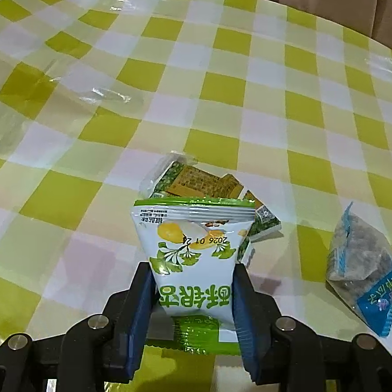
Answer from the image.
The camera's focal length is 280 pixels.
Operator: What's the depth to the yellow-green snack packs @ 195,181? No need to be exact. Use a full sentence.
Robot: Seen from the camera, the yellow-green snack packs @ 195,181 lies at a depth of 20 centimeters.
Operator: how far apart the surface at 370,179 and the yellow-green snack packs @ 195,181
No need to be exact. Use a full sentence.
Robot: Taking depth into account, the surface at 370,179 and the yellow-green snack packs @ 195,181 are 23 centimeters apart.
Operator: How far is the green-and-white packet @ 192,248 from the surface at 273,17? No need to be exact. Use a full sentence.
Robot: The Euclidean distance from the green-and-white packet @ 192,248 to the surface at 273,17 measures 46 centimeters.
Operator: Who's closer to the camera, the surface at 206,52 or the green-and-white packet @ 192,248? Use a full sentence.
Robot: Between the surface at 206,52 and the green-and-white packet @ 192,248, the one closer to the camera is the green-and-white packet @ 192,248.
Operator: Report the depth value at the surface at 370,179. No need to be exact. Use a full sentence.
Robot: From the viewpoint of this photo, the surface at 370,179 is 29 centimeters away.
